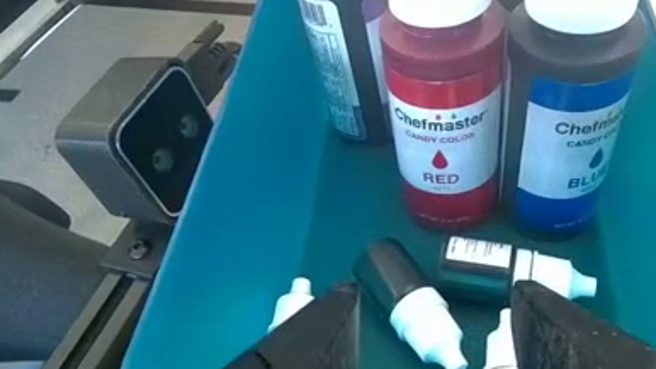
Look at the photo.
The distance from the camera to pixel <254, 284> is 0.163 meters.
Straight-line distance, pixel <398, 131> to pixel <254, 284>: 0.063 meters.
The distance of pixel <46, 26> from pixel <478, 295> is about 2.350 meters.
From the lens, pixel <398, 131> is about 0.169 meters away.
Relative to pixel <478, 295>, pixel <46, 26> is further back by 1.999 meters.
Relative to the camera, pixel <16, 220> sits at a depth of 0.664 meters.
The depth of pixel <565, 131> is 0.146 meters.
The range from the camera to pixel <417, 281> is 0.167 meters.
